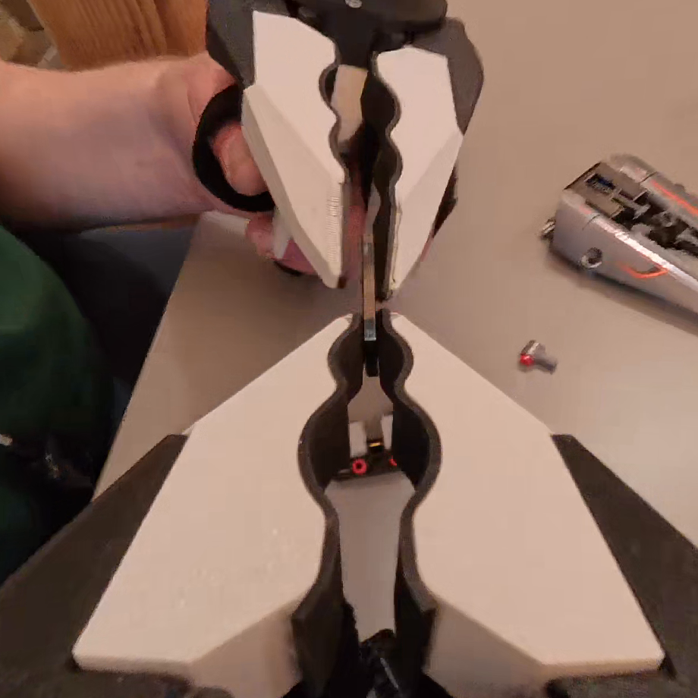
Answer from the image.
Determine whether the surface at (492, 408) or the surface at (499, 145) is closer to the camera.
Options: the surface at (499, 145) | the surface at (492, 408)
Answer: the surface at (492, 408)
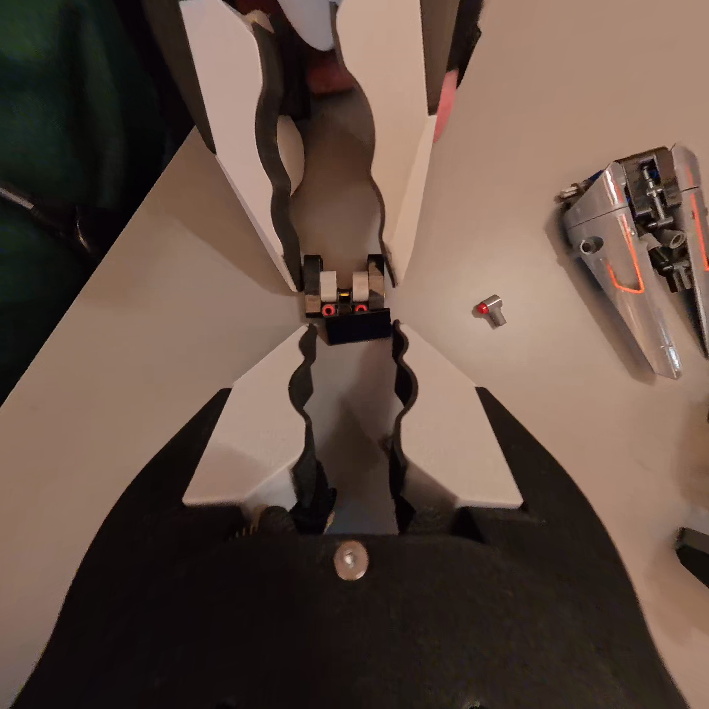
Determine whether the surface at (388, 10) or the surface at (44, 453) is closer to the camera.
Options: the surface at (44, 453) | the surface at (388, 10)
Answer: the surface at (388, 10)
